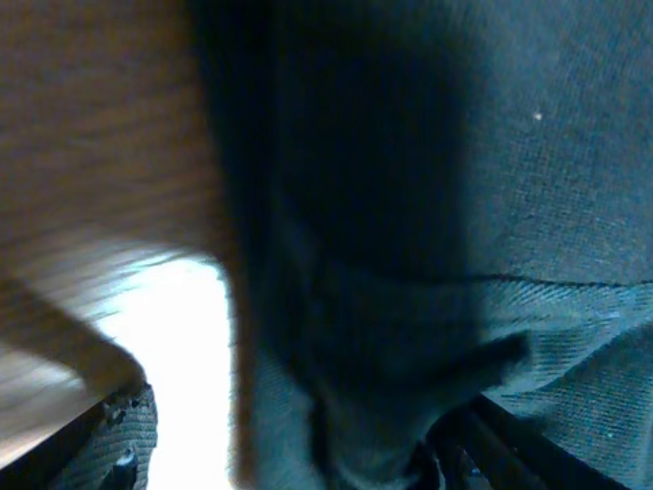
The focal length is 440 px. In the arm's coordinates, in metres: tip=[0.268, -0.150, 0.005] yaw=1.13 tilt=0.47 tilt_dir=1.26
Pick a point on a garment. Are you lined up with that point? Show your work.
Garment: at (487, 136)
Going straight down, the gripper lands at: (288, 398)
Offset right in the picture ≈ 0.029 m
Offset up in the picture ≈ 0.057 m
Picture right, in the arm's axes = (cos(yaw), sin(yaw)) = (cos(1.13), sin(1.13)) = (0.427, 0.904)
Picture up, in the arm's axes = (-sin(yaw), cos(yaw)) = (-0.904, 0.427)
Move = offset right * picture right + offset up * picture up = 0.029 * (0.427, 0.904) + 0.057 * (-0.904, 0.427) = (-0.039, 0.051) m
New position = tip + move = (0.268, -0.150) + (-0.039, 0.051) = (0.229, -0.099) m
Length of the move = sqrt((-0.039)^2 + 0.051^2) = 0.064 m
Lined up (within 0.02 m)? 0.064 >= 0.02, so no
